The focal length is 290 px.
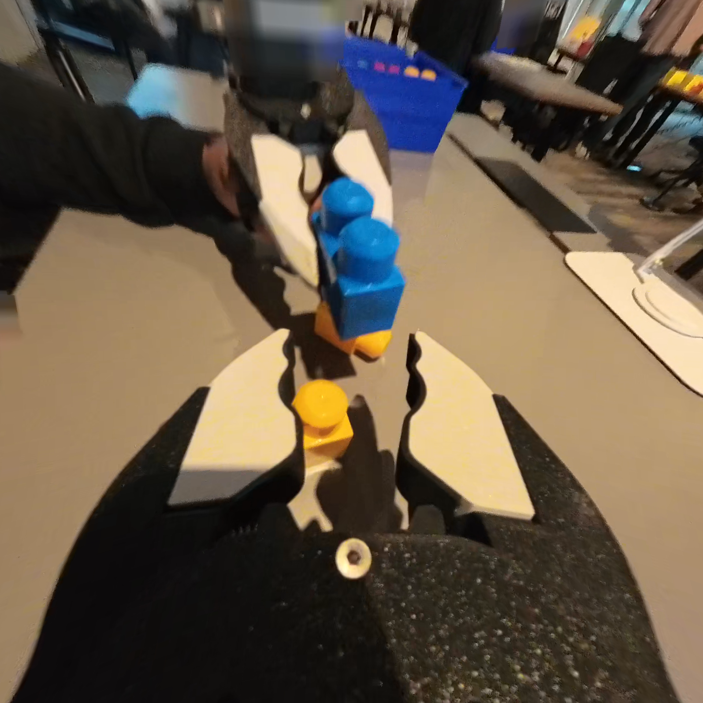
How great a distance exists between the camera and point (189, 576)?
0.046 m

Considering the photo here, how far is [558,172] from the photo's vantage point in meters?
3.153

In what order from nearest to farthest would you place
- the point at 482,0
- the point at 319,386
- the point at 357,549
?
1. the point at 357,549
2. the point at 319,386
3. the point at 482,0

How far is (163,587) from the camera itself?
0.045 metres

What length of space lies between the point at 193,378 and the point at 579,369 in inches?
12.98

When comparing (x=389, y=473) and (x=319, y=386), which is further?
(x=389, y=473)

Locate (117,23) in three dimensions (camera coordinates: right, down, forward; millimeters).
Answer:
(-314, -440, 396)

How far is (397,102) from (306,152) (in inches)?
15.11

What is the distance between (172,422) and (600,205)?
12.793 ft

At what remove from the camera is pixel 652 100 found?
3.253 m

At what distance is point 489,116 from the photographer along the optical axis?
315.1 cm

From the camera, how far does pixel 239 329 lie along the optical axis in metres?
0.236

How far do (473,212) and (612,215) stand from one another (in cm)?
334.0

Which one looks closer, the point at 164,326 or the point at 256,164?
the point at 256,164

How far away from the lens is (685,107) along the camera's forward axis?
378.2 centimetres

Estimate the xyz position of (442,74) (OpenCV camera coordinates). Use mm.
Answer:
(159, -484, 516)

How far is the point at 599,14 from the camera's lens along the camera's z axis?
4.702m

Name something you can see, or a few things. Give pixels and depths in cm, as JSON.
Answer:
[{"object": "single yellow one-stud block", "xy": [323, 418], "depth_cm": 14.4}]
